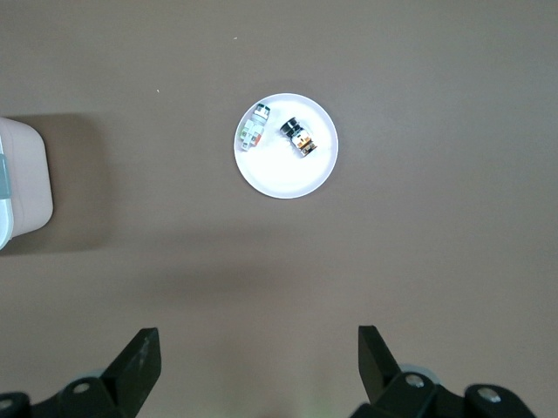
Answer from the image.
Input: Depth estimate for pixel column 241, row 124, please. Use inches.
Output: 23.5
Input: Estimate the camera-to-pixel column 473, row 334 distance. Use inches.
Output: 25.5
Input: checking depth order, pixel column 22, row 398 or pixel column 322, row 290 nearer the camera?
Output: pixel column 22, row 398
